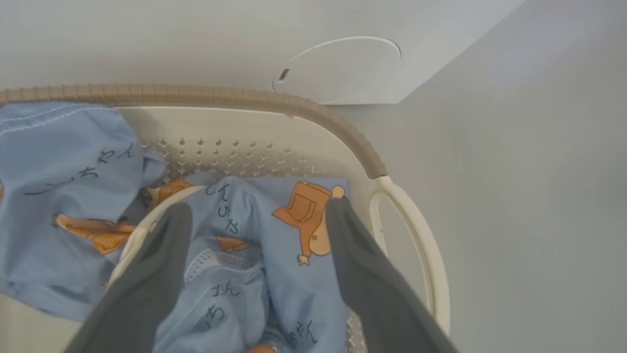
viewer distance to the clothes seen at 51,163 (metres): 0.156
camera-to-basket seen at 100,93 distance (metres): 0.165
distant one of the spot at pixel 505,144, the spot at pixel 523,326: spot at pixel 505,144
